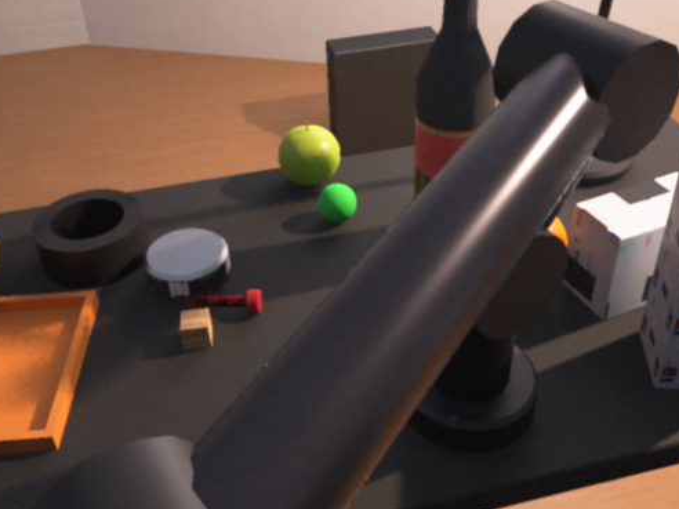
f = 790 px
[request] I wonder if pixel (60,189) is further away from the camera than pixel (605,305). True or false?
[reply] true
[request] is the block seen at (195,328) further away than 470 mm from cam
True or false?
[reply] true
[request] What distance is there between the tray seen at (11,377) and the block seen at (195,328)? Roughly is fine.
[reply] Just about 168 mm.
